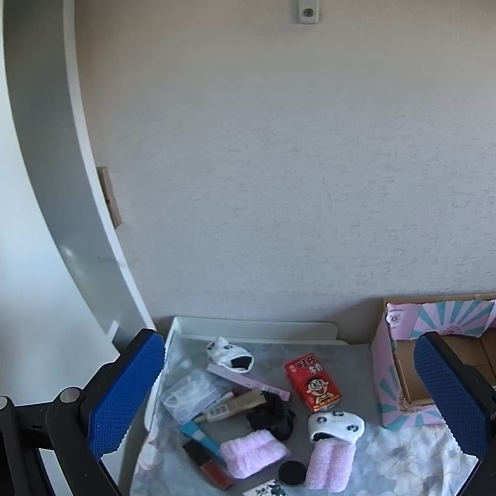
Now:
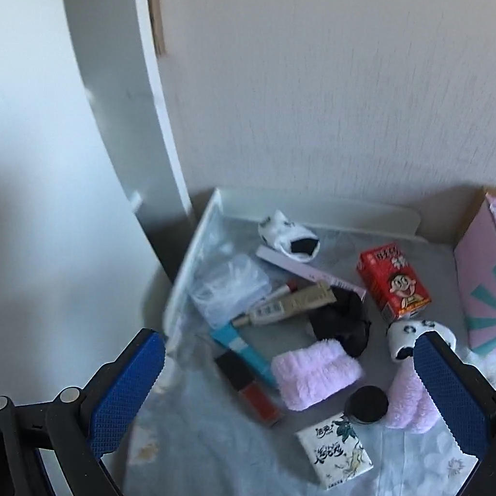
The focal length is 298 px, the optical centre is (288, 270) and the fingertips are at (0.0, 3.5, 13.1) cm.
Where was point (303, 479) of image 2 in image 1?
out of view
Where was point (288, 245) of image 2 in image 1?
[229, 363]
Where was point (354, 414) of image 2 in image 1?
[282, 480]
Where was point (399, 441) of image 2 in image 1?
out of view
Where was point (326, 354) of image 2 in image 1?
[258, 440]
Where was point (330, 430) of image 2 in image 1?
[266, 490]
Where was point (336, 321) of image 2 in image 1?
[265, 417]
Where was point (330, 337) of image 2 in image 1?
[262, 428]
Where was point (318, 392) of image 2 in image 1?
[252, 466]
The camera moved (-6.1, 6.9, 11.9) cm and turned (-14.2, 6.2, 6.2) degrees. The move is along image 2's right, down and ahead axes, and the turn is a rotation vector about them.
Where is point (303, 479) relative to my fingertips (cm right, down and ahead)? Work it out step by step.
Same point in image 1: out of view, so can't triangulate
Estimated depth ~ 22.5 cm
Right of the camera ~ 1.3 cm
Down from the camera ~ 19.3 cm
Offset = (right, down, depth) - fingertips = (1.3, 19.3, 22.5) - (0.0, 3.5, 13.1) = (1.3, 15.8, 9.4) cm
If I closed now, would that point be between the fingertips? no
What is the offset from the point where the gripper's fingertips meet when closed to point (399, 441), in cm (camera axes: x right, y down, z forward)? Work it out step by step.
Same point in image 1: out of view, so can't triangulate
Estimated depth ~ 24.1 cm
Right of the camera ~ 10.8 cm
Down from the camera ~ 16.7 cm
Offset = (right, down, depth) - fingertips = (10.8, 16.7, 24.1) - (0.0, 3.5, 13.1) = (10.8, 13.2, 11.0) cm
If I closed now, would that point be between the fingertips? no
